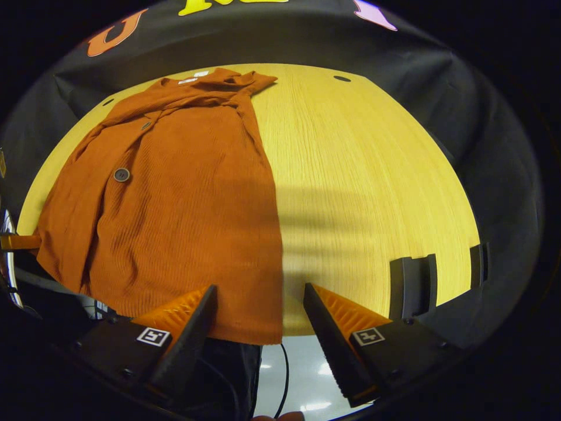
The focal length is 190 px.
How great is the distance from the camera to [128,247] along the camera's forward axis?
13.1 cm

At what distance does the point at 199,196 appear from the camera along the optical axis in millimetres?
173

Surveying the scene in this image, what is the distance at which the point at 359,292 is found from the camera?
0.473 feet

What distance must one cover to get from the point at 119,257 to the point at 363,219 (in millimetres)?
247

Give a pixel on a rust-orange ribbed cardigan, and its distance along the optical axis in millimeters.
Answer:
[178, 204], 165 millimeters

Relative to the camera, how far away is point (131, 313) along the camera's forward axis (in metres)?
0.10

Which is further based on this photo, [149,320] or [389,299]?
[389,299]

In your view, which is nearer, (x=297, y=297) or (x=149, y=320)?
(x=149, y=320)

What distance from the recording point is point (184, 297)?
0.11 m

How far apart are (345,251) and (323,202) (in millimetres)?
60

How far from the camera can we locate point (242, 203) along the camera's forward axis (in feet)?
0.58

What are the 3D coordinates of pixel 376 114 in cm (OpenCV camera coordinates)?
(20.8, -22.7, 30.7)

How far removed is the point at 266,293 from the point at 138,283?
11.6 centimetres

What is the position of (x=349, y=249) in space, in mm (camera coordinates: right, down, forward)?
(65, 41, 165)

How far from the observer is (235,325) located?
0.386 feet

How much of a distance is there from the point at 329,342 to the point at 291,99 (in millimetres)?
397

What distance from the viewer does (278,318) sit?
12.6 centimetres
